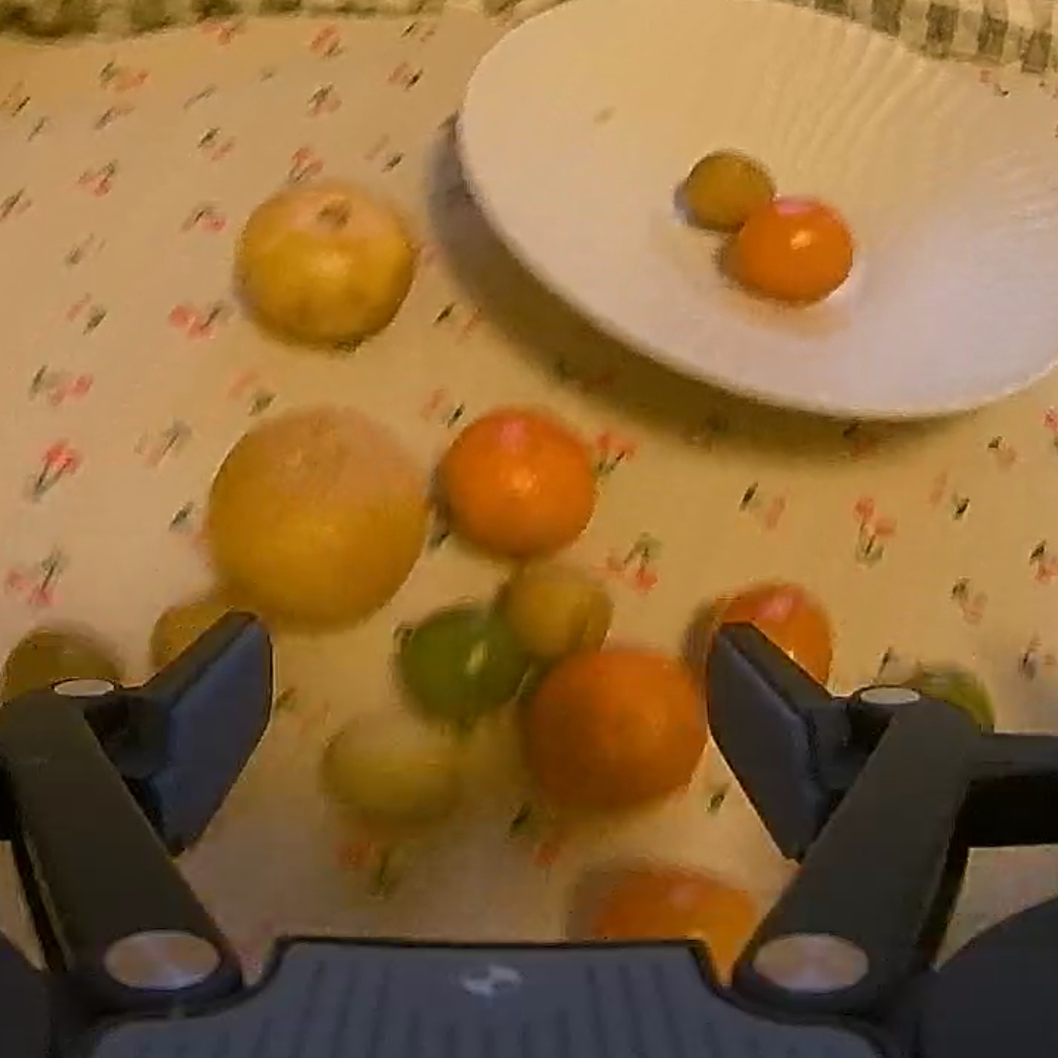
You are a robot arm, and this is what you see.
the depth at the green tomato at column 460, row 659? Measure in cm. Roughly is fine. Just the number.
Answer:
24
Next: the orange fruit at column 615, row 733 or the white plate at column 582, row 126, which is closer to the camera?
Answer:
orange fruit
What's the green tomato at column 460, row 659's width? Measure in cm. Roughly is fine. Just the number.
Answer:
3
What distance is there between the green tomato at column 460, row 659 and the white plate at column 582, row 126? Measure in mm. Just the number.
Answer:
201
